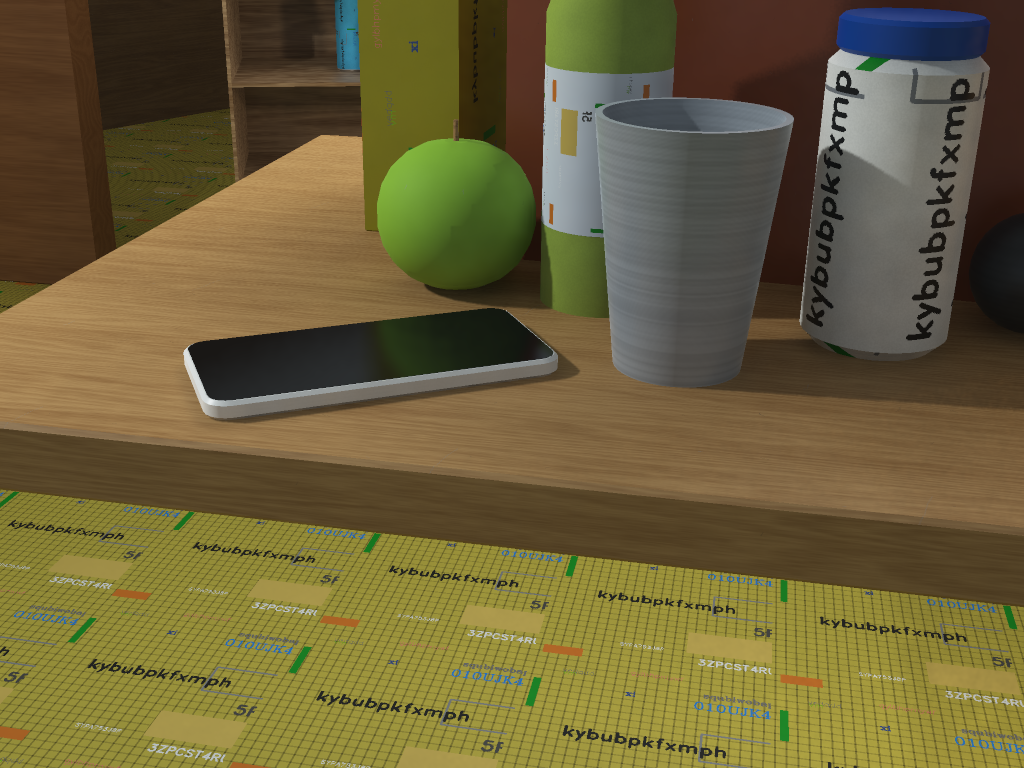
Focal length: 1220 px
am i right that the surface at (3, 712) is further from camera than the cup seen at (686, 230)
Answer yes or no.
Yes
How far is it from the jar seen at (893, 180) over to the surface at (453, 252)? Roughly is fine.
Approx. 20 cm
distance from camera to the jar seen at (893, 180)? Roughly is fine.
Approx. 50 cm
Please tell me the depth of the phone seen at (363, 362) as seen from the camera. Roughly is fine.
Approx. 51 cm
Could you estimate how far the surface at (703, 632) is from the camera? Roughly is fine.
Approx. 151 cm
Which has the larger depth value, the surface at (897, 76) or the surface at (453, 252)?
The surface at (453, 252)
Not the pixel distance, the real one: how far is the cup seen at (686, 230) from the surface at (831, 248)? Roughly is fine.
Approx. 9 cm
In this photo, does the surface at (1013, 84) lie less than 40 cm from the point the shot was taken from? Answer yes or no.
No
